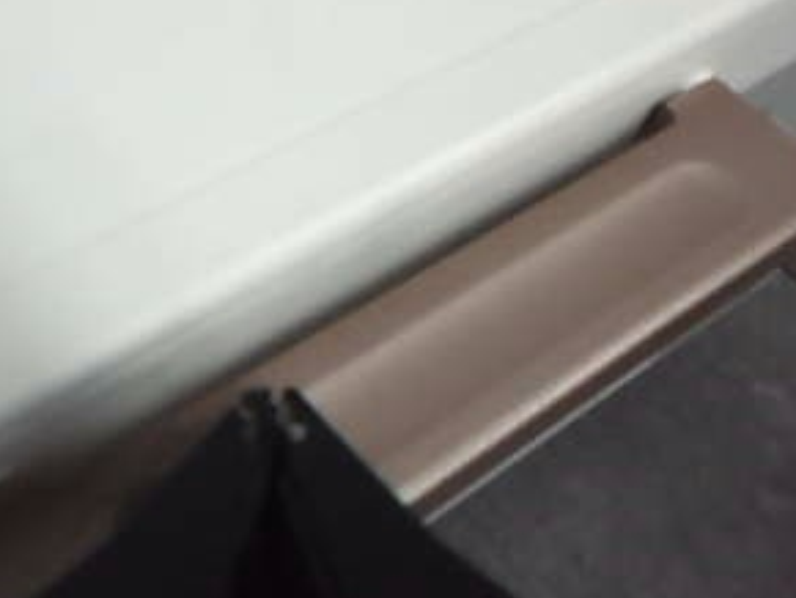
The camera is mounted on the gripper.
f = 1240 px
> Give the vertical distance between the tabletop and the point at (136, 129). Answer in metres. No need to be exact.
0.00 m
